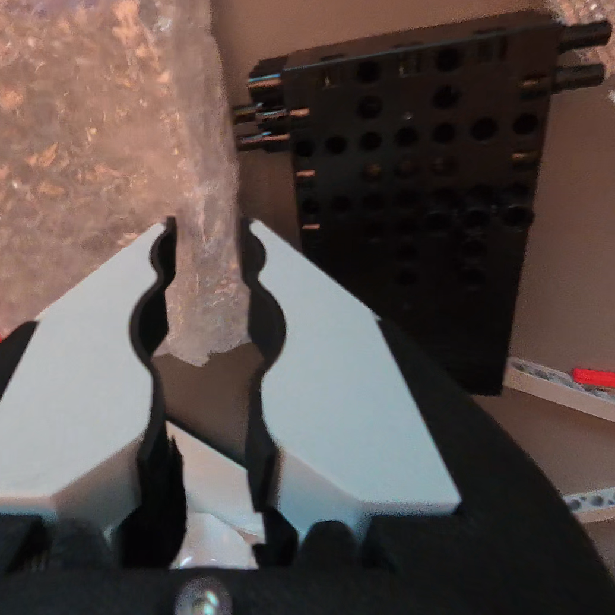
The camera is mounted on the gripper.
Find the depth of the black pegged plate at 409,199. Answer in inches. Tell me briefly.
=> Depth: 5.1 in.
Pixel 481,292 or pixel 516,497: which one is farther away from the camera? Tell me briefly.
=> That's pixel 481,292.
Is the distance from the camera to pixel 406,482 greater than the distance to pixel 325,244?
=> no
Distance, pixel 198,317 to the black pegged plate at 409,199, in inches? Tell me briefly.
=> Close to 2.8 in.
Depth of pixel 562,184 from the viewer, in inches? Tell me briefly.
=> Depth: 5.9 in.
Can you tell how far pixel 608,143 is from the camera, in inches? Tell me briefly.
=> Estimated at 5.6 in.
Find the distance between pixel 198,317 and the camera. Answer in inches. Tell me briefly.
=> 5.9 in, roughly.
